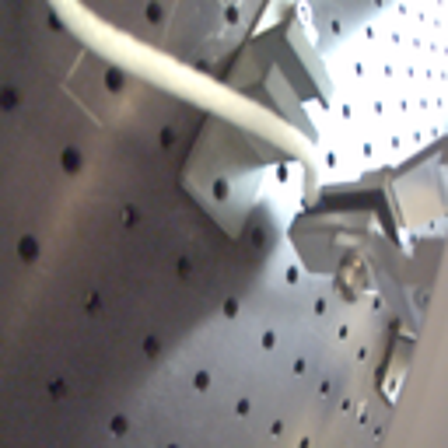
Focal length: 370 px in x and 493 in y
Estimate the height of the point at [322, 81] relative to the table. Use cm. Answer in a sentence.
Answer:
It's 2.7 cm up.
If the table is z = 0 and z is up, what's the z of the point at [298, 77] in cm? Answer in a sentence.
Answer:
Its height is 2.0 cm.
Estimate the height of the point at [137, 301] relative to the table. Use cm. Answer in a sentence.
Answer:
Its height is 0.0 cm.
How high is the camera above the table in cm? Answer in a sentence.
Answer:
It's 11.1 cm up.
